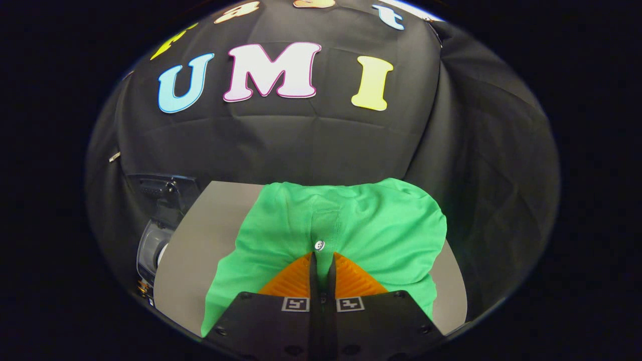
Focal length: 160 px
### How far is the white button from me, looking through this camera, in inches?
~5.7 inches

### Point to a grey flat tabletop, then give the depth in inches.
211,235, 6.5 inches

